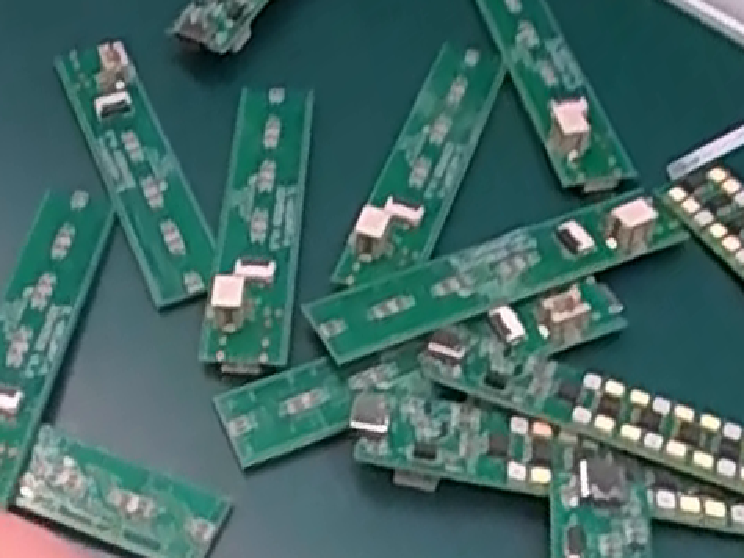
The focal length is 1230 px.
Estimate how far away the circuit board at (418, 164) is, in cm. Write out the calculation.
Endpoints: (476, 47), (367, 281)
Real size ≈ 5.8 cm
Size in pixels = √((476 − 367)² + (281 − 47)²) = 258 px
Depth = focal length × real size / size in pixels = 1230 × 5.8 / 258 = 27.7 cm
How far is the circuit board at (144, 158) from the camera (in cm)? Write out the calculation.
Endpoints: (89, 46), (194, 297)
Real size ≈ 6.1 cm
Size in pixels = √((194 − 89)² + (297 − 46)²) = 272 px
Depth = focal length × real size / size in pixels = 1230 × 6.1 / 272 = 27.6 cm
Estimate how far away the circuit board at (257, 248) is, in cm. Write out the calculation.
Endpoints: (272, 86), (241, 375)
Real size ≈ 6.3 cm
Size in pixels = √((272 − 241)² + (375 − 86)²) = 291 px
Depth = focal length × real size / size in pixels = 1230 × 6.3 / 291 = 26.6 cm
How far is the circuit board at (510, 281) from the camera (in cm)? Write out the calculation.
Endpoints: (318, 336), (670, 213)
Real size ≈ 7.6 cm
Size in pixels = √((670 − 318)² + (336 − 213)²) = 373 px
Depth = focal length × real size / size in pixels = 1230 × 7.6 / 373 = 25.1 cm
